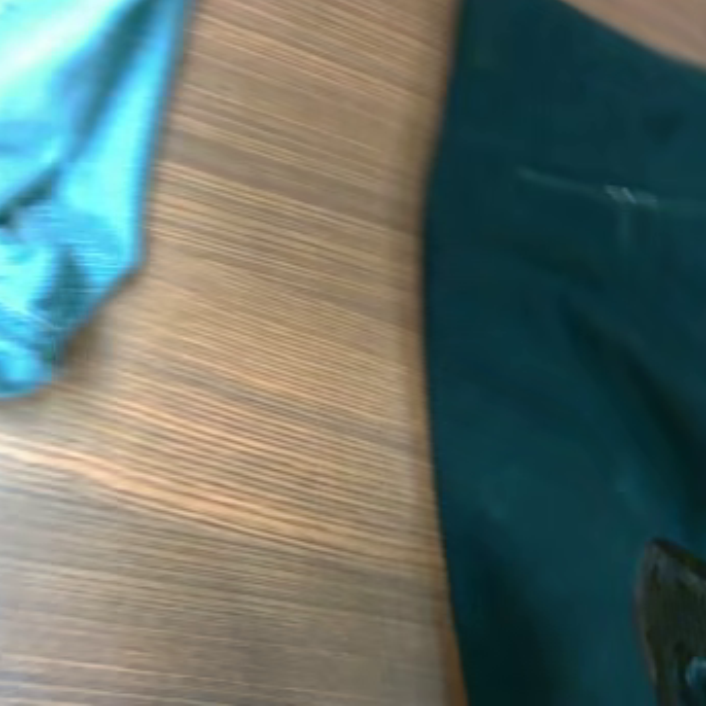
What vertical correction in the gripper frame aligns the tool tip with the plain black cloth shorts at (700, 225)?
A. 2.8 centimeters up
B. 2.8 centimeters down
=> B
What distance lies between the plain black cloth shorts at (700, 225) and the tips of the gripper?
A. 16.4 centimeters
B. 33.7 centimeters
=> B
